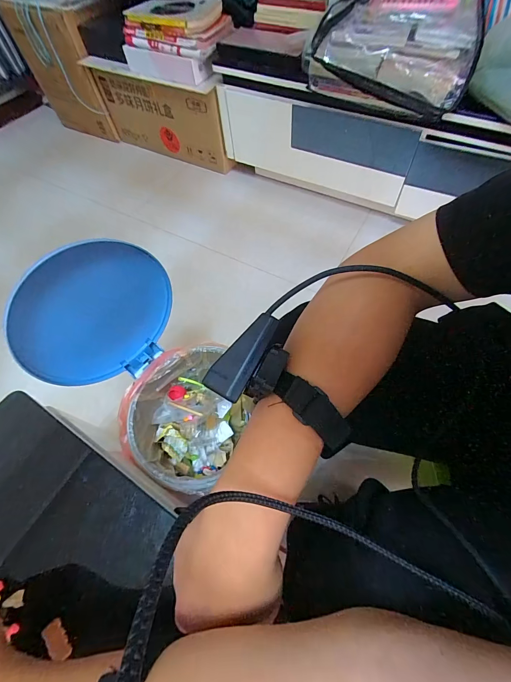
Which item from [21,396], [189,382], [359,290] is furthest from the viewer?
[189,382]

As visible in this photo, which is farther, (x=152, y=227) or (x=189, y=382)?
(x=152, y=227)

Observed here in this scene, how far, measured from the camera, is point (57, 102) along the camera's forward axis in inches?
52.32

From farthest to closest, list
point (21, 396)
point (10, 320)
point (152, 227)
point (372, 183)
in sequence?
point (152, 227) > point (372, 183) > point (21, 396) > point (10, 320)

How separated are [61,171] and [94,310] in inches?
46.09

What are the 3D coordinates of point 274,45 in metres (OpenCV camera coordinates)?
(0.056, -0.840, 0.814)

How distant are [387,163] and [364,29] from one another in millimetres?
316

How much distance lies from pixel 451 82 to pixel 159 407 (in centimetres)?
95.0

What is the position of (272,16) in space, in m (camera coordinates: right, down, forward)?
(0.052, -1.006, 0.882)

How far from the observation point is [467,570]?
211 mm

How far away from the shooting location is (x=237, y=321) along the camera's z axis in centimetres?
93.0

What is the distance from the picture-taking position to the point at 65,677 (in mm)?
200

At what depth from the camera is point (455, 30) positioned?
2.088 ft

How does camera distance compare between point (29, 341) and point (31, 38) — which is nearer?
point (29, 341)

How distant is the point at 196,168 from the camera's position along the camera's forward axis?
1228 millimetres

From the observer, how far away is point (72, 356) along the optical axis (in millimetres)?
461

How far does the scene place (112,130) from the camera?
131.0 centimetres

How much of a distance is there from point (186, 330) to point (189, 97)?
0.782 meters

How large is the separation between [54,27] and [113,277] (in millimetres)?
1313

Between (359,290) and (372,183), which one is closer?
(359,290)

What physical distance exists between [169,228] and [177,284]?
29.0 centimetres

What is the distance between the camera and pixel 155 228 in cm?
109.0

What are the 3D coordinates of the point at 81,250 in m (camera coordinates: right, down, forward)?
(-0.219, -0.114, 0.384)
